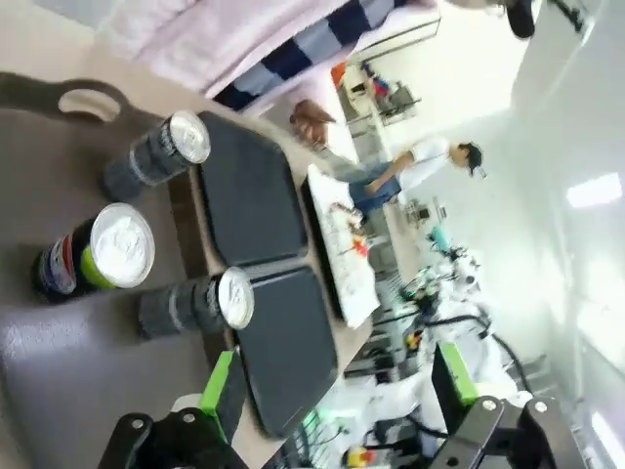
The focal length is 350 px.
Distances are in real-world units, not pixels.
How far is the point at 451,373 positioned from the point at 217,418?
7.9 centimetres

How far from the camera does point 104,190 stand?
326 mm

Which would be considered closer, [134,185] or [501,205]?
[134,185]

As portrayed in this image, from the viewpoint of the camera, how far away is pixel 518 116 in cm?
318.9

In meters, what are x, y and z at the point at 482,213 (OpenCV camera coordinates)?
(1.813, -0.277, 3.466)

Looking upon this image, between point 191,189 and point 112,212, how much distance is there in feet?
0.81

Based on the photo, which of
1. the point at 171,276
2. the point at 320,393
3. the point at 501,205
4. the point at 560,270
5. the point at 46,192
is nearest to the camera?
the point at 46,192

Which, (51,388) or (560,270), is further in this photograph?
(560,270)

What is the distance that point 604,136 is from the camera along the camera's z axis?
6.370 ft

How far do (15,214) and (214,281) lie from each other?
0.19 m

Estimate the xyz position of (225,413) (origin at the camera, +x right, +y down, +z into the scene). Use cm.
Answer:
(-3.1, 6.2, 11.3)

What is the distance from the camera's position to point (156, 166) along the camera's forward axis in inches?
11.57

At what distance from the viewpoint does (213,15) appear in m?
0.50

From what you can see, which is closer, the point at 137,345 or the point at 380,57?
the point at 137,345

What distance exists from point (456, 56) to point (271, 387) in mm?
3933

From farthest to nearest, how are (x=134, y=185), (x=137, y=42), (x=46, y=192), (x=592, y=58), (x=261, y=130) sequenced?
(x=592, y=58) > (x=261, y=130) > (x=137, y=42) > (x=134, y=185) > (x=46, y=192)

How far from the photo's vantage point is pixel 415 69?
11.661 ft

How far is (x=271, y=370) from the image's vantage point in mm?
534

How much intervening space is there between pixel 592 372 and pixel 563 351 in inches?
21.60

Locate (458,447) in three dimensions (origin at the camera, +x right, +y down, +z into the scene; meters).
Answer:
(0.034, 0.048, 0.067)

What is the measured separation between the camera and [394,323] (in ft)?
8.48

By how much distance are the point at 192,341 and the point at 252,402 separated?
0.474ft

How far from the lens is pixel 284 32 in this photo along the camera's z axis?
558 mm
